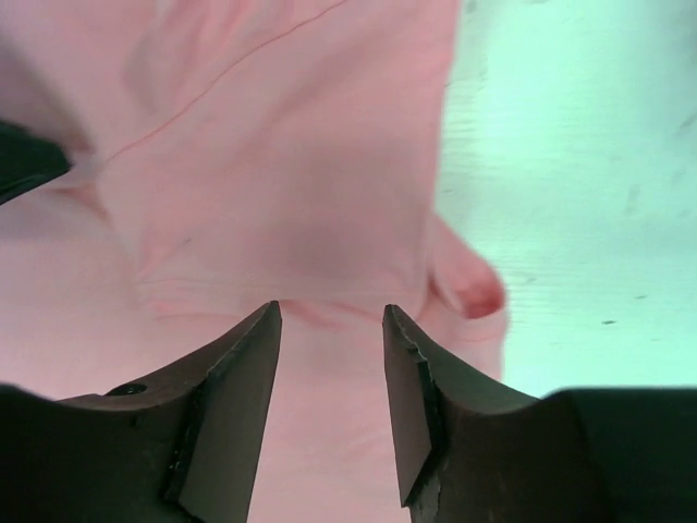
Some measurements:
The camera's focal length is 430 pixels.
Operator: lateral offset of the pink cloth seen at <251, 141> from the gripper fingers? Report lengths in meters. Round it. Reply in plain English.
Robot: The off-center distance of the pink cloth seen at <251, 141> from the gripper centerline is 0.05 meters to the left.
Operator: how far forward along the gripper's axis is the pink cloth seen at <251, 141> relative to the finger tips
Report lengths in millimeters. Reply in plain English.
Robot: For the fingertips to be even with the pink cloth seen at <251, 141>, the arm must advance 110 millimeters.
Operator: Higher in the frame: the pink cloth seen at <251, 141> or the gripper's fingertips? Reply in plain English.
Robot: The pink cloth seen at <251, 141> is higher in the frame.
